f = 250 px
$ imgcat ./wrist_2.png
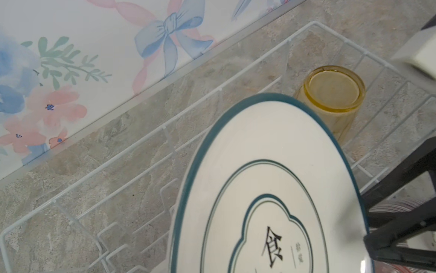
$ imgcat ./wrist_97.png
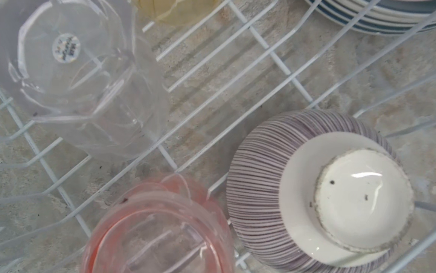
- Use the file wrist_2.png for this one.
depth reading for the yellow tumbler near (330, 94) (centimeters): 32
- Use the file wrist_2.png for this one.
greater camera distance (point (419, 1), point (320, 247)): point (419, 1)
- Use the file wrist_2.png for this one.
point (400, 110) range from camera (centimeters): 45
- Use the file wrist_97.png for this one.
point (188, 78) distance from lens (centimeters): 21
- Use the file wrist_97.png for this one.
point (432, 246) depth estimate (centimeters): 23
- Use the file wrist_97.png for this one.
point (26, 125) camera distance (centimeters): 20
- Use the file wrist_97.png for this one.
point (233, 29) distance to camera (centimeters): 24
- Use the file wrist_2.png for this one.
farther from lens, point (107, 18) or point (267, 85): point (267, 85)
